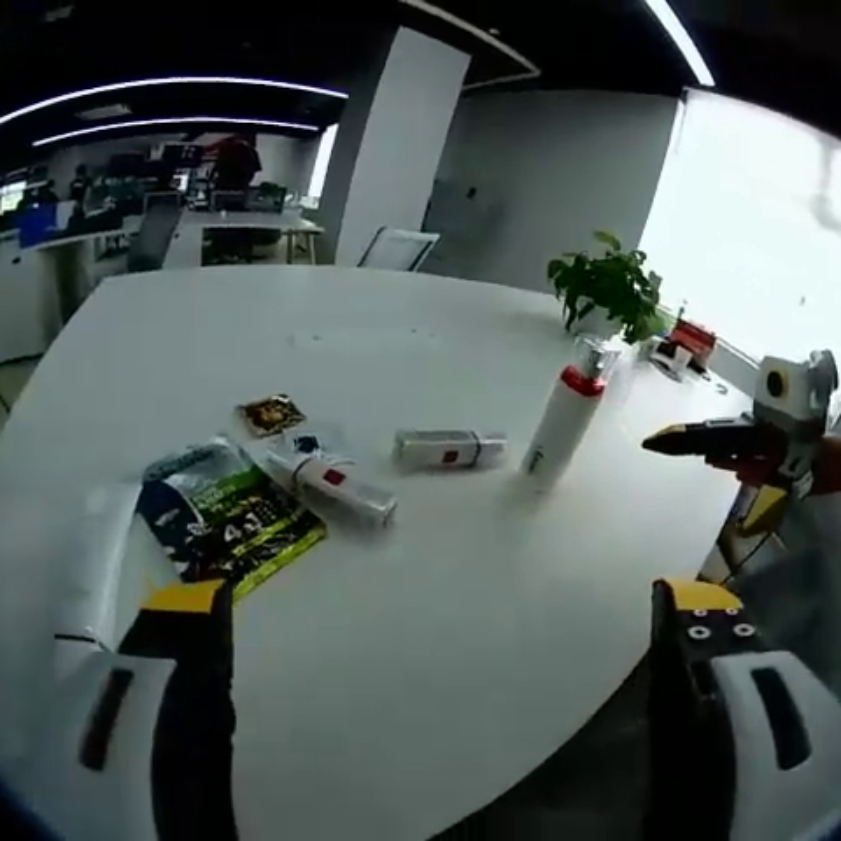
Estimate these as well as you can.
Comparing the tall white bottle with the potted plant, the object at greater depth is the potted plant.
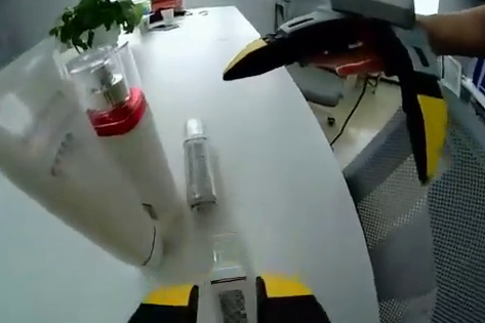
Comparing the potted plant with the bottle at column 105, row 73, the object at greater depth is the potted plant.
